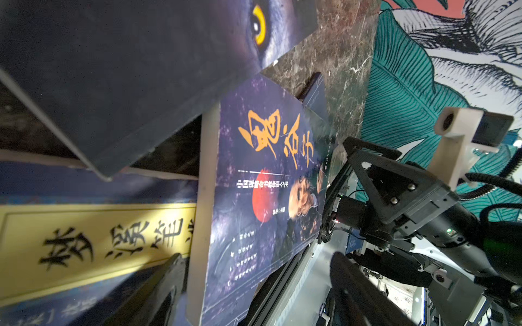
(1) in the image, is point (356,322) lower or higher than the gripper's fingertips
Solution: In the image, point (356,322) appears lower than the gripper's fingertips.
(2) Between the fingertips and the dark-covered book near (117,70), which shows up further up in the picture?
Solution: In the picture, the dark-covered book near (117,70) appears further up.
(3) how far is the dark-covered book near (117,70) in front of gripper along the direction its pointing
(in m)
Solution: 0.006m forward.
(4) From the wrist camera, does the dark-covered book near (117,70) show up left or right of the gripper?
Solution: Left, judging by the image.
